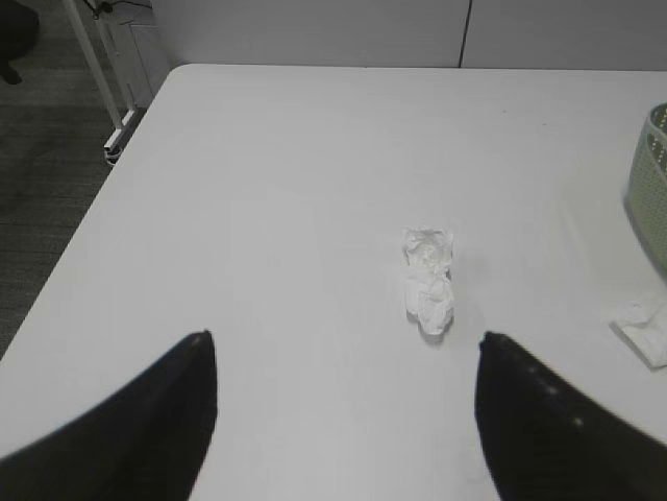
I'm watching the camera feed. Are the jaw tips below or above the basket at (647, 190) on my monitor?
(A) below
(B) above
(A)
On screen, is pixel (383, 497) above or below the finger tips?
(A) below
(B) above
(A)
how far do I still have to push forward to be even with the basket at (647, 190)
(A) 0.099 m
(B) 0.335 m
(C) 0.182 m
(B)
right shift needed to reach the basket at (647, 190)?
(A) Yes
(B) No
(A)
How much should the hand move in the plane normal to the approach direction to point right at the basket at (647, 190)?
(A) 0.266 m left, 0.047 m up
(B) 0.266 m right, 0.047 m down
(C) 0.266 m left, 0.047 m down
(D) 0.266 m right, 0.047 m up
(B)
